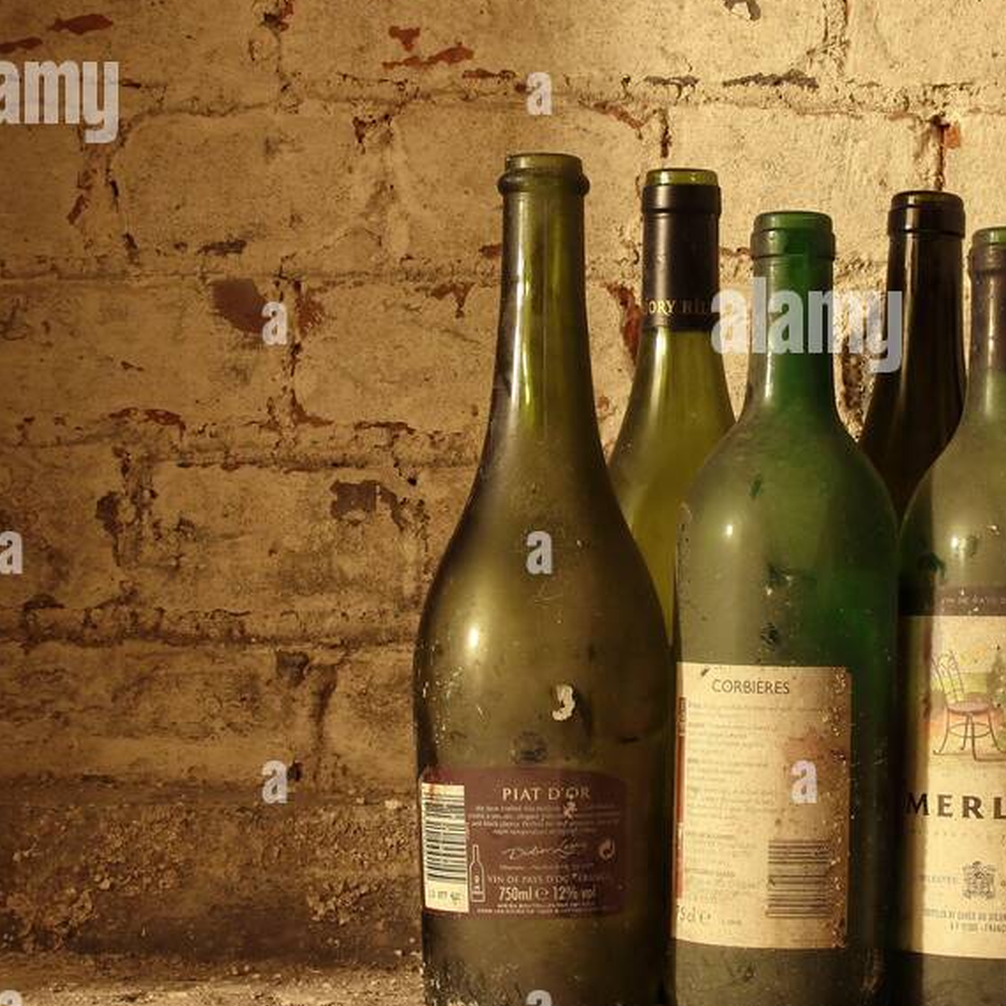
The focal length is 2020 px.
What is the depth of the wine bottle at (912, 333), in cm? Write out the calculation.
Edge pixels: (941, 190), (900, 515)
Physical size: about 20.1 cm
Size in pixels = sqrt((941 - 900)^2 + (515 - 190)^2) = 328 px
Depth = focal length * physical size / size in pixels = 2020 * 20.1 / 328 = 123.8 cm
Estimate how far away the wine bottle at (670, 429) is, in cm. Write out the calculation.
Edge pixels: (719, 184), (667, 633)
Physical size: about 27.3 cm
Size in pixels = sqrt((719 - 667)^2 + (633 - 184)^2) = 452 px
Depth = focal length * physical size / size in pixels = 2020 * 27.3 / 452 = 122.0 cm
